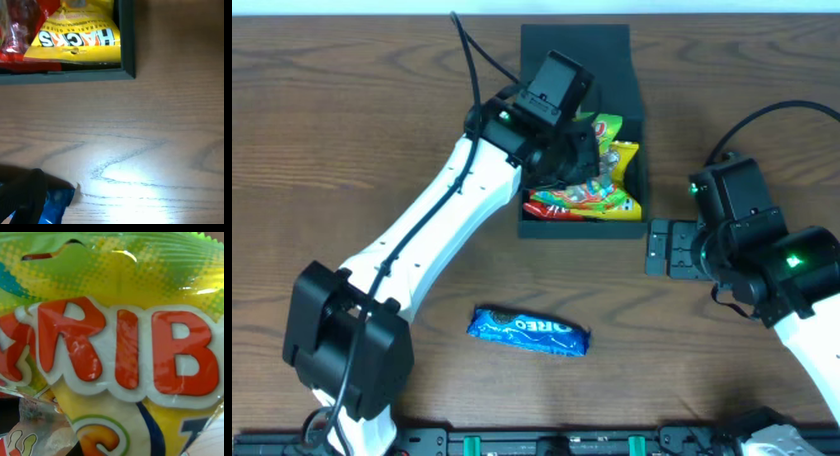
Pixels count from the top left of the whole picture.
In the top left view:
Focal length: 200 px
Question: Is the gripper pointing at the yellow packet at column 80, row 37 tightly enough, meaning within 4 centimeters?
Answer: No.

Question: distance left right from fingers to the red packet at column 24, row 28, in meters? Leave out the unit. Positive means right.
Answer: -0.14

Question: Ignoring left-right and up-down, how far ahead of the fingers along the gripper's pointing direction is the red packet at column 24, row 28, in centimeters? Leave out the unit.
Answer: 18

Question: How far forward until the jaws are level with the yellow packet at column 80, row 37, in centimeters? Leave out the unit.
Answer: 17

